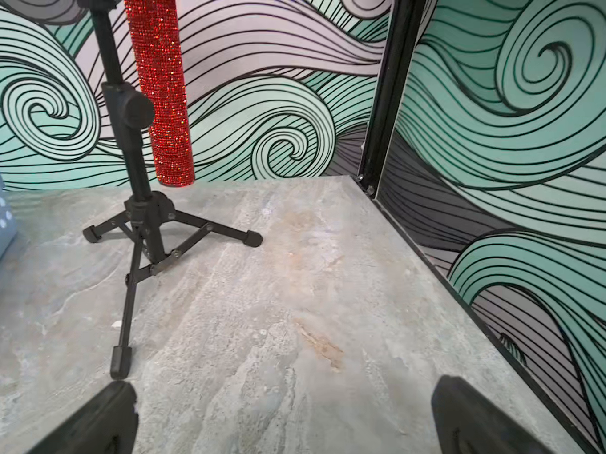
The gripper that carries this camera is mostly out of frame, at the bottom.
1. you're the gripper. is the black tripod at (142,222) less than 10 cm from your fingertips?
No
